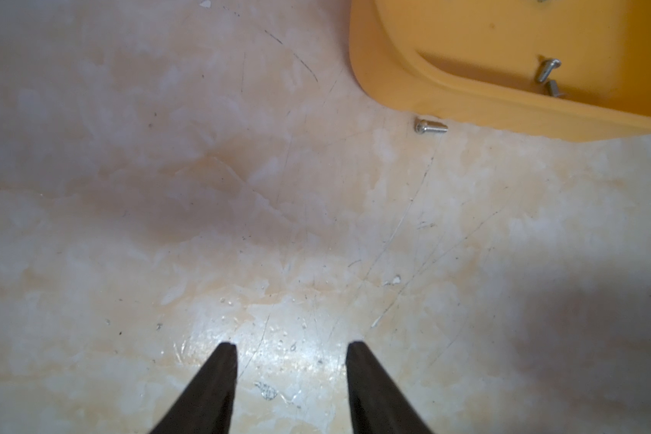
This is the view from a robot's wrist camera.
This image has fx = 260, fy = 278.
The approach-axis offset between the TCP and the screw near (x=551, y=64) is 16 cm.
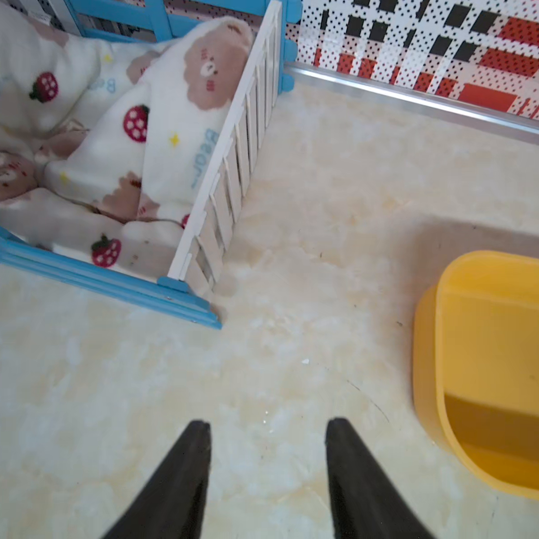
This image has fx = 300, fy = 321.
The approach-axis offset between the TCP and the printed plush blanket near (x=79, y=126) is 30 cm.
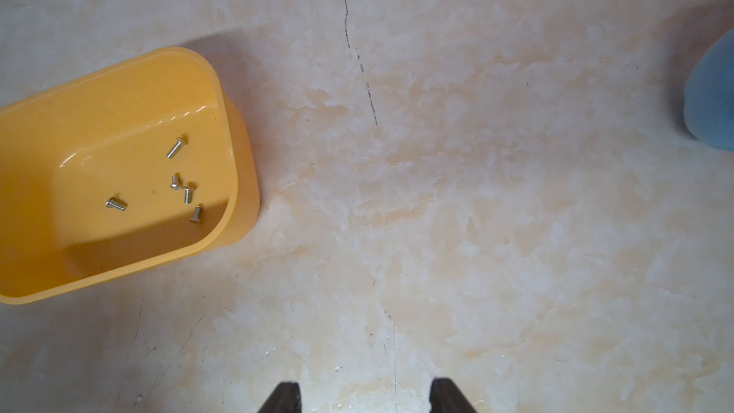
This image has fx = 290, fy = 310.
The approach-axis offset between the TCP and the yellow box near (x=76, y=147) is 25 cm.
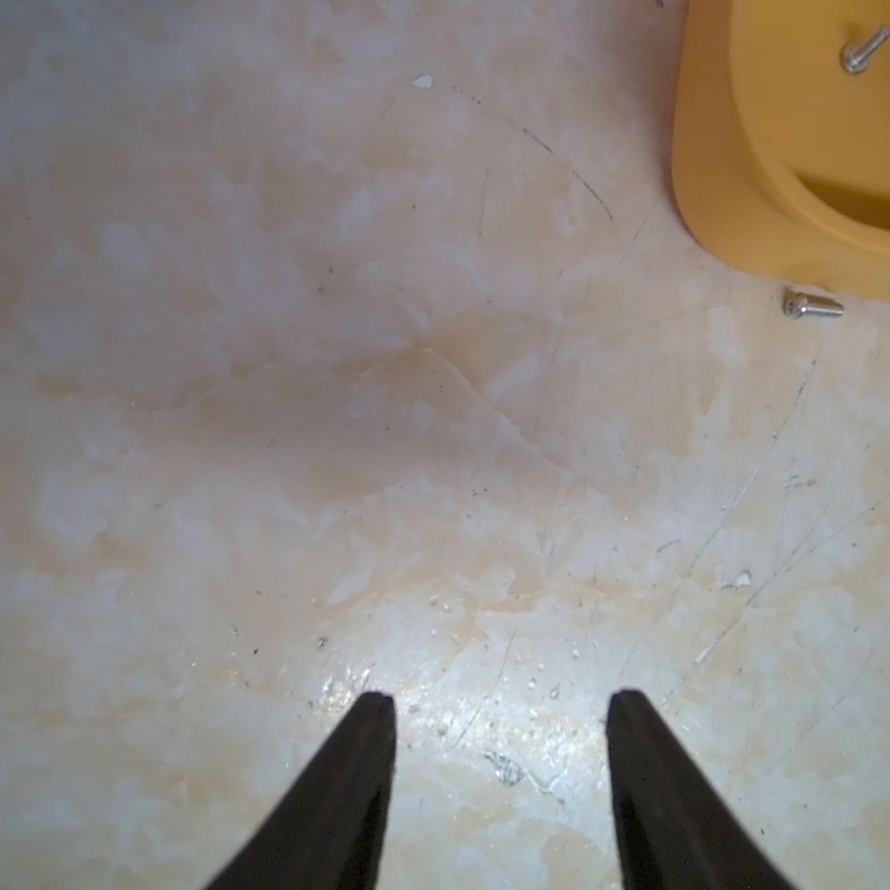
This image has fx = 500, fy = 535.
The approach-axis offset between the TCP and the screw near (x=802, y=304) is 14 cm.
